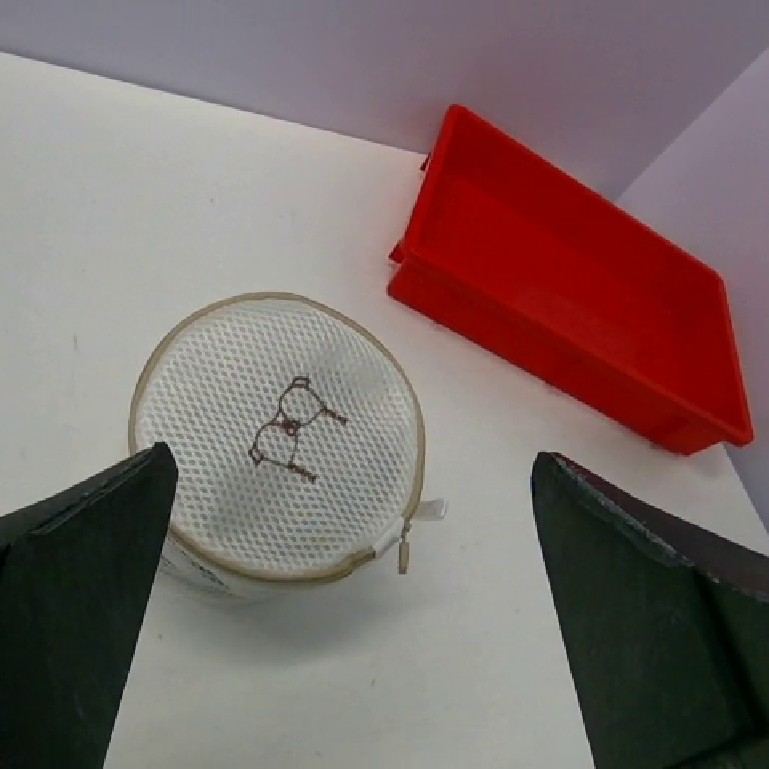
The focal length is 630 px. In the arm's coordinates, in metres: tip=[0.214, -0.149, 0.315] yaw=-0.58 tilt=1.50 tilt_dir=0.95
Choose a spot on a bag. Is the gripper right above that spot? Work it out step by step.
Bag: at (281, 441)
Where the gripper would land: (132, 674)
Offset right in the image ≈ 0.031 m
Offset up in the image ≈ 0.095 m
Image right, in the arm's axes = (cos(yaw), sin(yaw)) = (cos(-0.58), sin(-0.58)) = (0.836, -0.548)
Image up, in the arm's axes = (-sin(yaw), cos(yaw)) = (0.548, 0.836)
Move = offset right × image right + offset up × image up = 0.031 × (0.836, -0.548) + 0.095 × (0.548, 0.836) = (0.078, 0.062) m
Goal = tip + move = (0.214, -0.149) + (0.078, 0.062) = (0.292, -0.087) m
Distance to move = √(0.078² + 0.062²) = 0.100 m
Lined up (within 0.02 m)? 0.100 ≥ 0.02, so no
